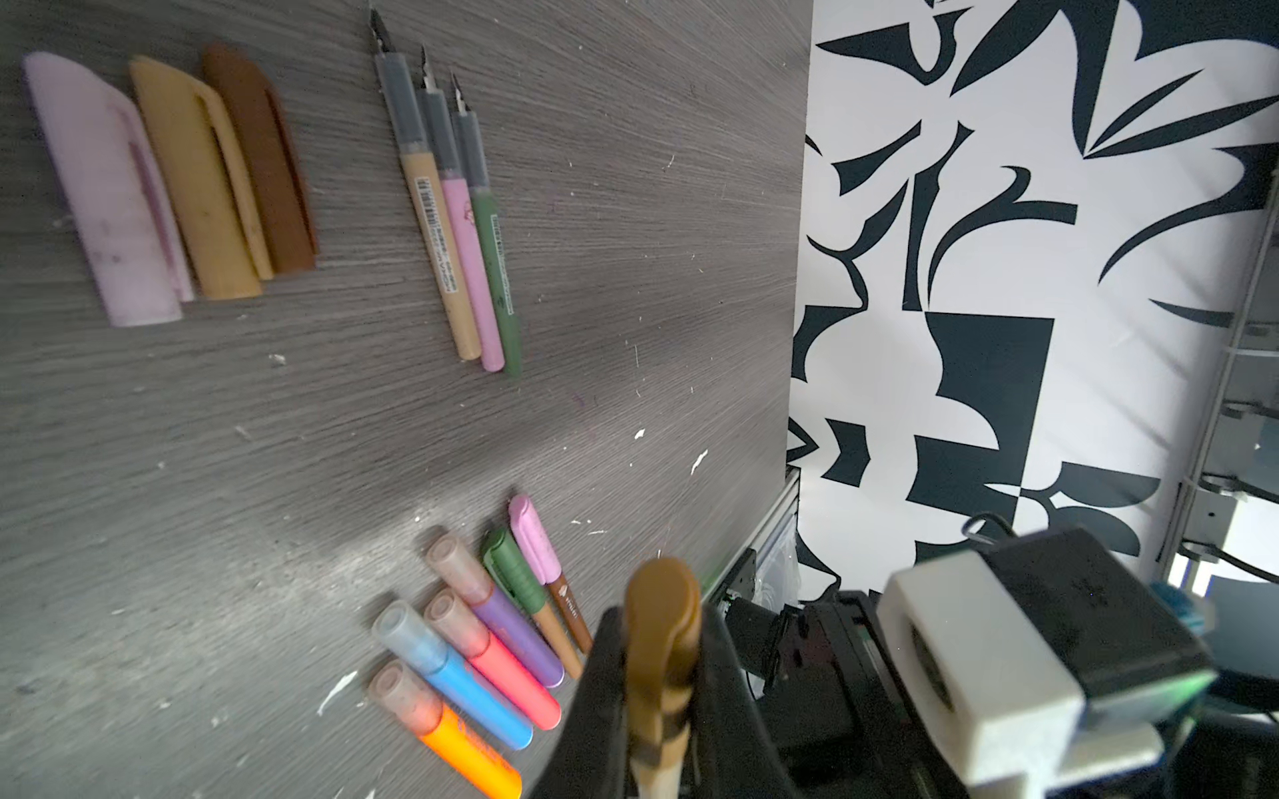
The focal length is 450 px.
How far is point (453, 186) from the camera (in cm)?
18.4
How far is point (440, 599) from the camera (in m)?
0.21
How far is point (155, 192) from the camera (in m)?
0.12
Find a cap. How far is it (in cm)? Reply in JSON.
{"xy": [661, 623], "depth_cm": 6.9}
